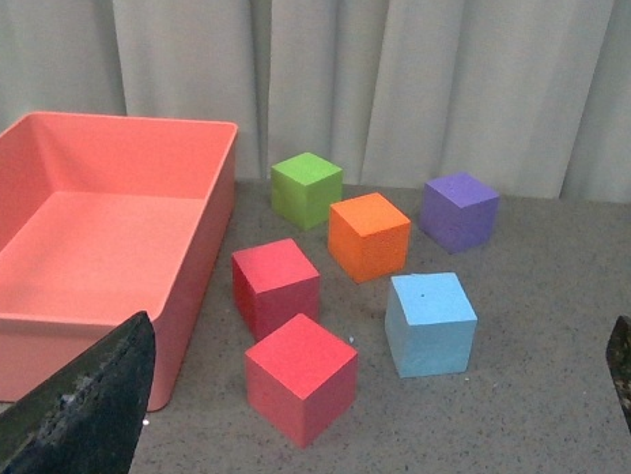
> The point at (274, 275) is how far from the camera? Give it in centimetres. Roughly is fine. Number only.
46
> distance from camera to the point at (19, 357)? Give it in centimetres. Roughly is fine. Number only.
37
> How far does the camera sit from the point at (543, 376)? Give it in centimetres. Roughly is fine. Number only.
46
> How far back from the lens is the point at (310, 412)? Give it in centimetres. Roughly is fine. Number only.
37
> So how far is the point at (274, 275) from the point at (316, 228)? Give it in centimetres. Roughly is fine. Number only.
18
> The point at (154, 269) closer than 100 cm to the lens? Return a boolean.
True
